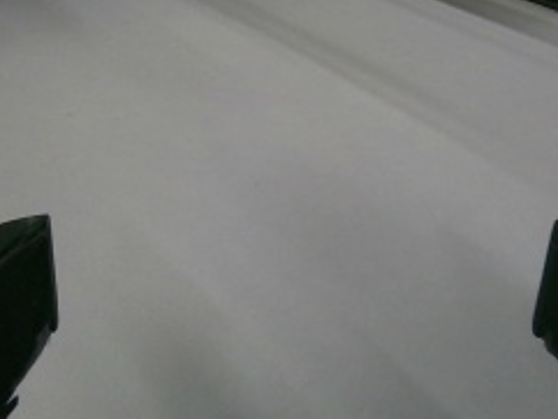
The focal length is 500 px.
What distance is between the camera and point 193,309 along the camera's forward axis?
0.479 ft

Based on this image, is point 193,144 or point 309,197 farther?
point 193,144

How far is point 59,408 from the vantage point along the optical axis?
131 mm

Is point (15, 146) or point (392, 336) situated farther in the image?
point (15, 146)

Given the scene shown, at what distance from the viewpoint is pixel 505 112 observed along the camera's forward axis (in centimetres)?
18.3

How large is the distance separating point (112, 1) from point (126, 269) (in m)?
0.171

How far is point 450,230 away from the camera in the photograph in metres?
0.155

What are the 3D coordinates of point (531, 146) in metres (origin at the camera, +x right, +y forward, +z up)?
(0.083, 0.172, 0.021)

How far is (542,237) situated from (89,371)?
0.442 ft

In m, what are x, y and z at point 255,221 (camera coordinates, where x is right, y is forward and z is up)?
(-0.008, 0.163, -0.004)

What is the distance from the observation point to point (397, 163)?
17.3cm

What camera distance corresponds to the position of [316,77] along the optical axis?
0.204 m

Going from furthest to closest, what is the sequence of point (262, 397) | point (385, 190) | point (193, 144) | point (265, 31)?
point (265, 31), point (193, 144), point (385, 190), point (262, 397)

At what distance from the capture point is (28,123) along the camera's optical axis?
204 millimetres

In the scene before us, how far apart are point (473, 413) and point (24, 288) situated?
0.105 meters

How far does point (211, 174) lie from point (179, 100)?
45mm

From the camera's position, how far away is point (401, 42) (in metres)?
0.213

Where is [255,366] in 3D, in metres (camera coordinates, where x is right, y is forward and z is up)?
(-0.006, 0.134, -0.042)

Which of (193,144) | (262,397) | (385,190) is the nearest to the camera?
(262,397)

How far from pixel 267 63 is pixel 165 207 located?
82 mm

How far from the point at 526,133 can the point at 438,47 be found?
5.5 cm

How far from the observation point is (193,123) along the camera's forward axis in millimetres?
194

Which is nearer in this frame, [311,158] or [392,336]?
[392,336]
